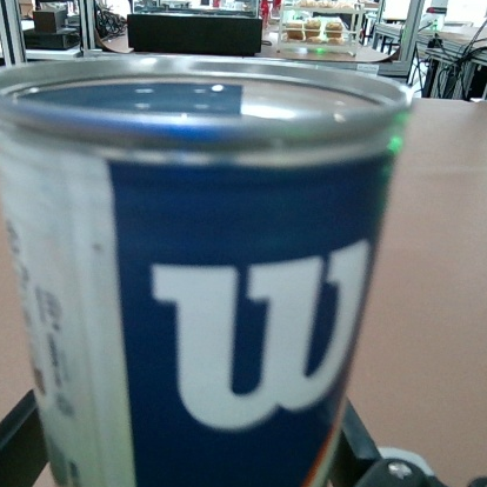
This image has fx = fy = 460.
Prompt: how far is the hand from the can seen at (192, 200) at the finger tips
Reply in plain English.
Response: I'd put it at 4.6 in.

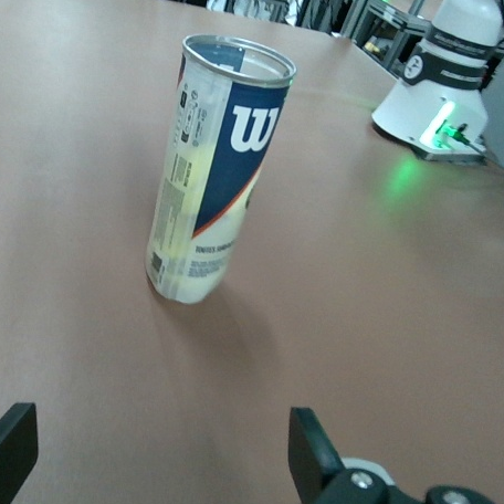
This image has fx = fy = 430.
Prompt: how far is the hand from the can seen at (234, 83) at the finger tips
Reply in plain English.
Response: I'd put it at 8.1 in.

